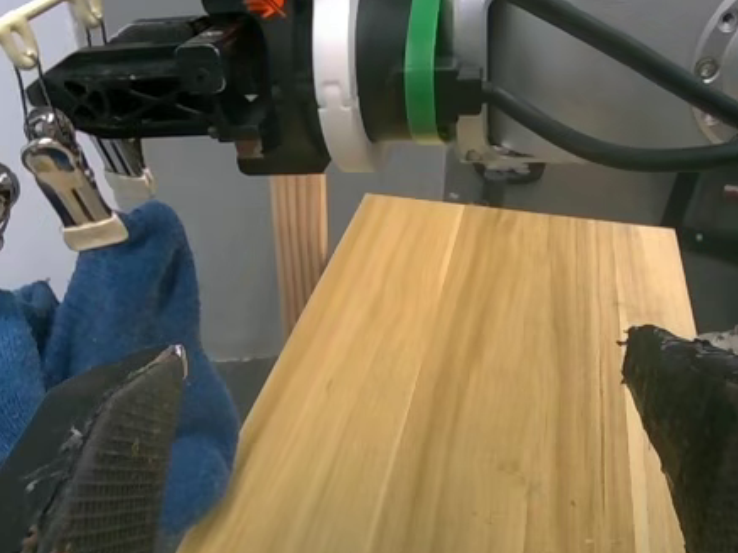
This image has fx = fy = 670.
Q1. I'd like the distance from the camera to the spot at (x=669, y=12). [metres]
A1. about 0.158 metres

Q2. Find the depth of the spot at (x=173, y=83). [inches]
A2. about 6.9 inches

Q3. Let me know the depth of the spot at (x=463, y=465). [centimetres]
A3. about 37.9 centimetres

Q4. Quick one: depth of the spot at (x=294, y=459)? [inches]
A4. about 15.0 inches

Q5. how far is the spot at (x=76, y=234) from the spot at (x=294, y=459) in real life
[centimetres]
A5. about 20.5 centimetres

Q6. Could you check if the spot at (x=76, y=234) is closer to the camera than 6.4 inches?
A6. no

